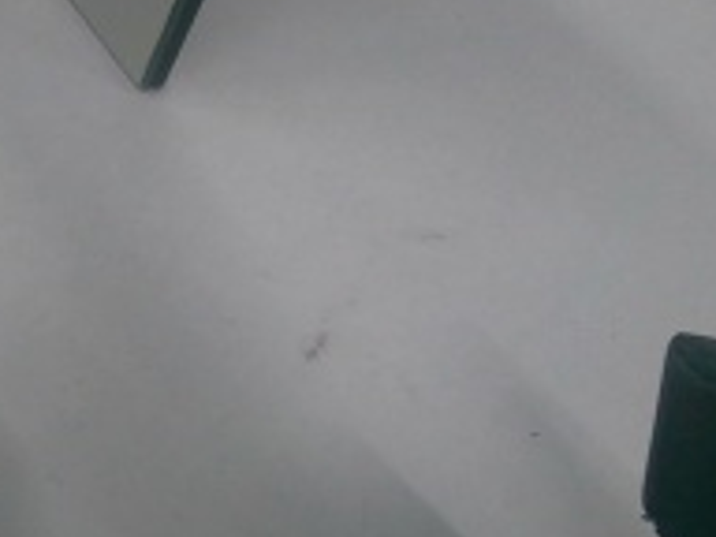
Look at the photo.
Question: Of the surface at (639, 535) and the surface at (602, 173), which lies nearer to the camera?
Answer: That would be the surface at (639, 535).

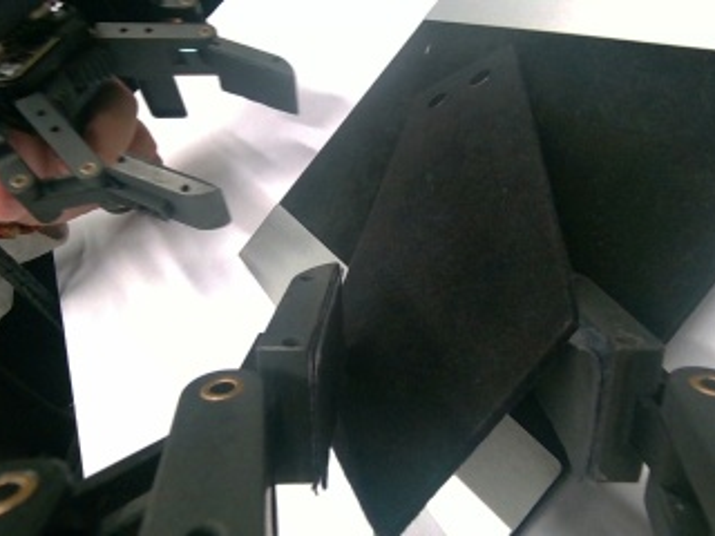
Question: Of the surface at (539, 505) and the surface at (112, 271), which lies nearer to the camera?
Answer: That would be the surface at (539, 505).

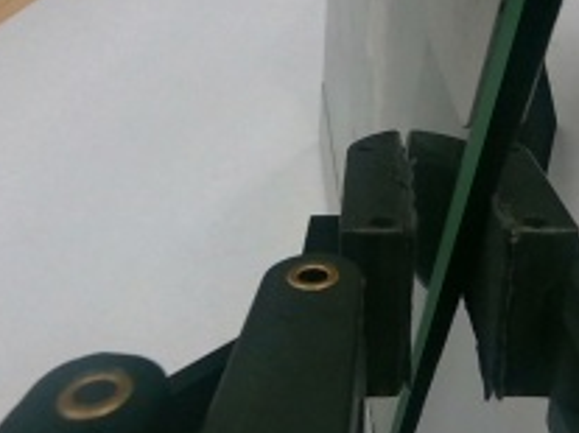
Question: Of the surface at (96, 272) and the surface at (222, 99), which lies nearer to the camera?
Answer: That would be the surface at (96, 272).

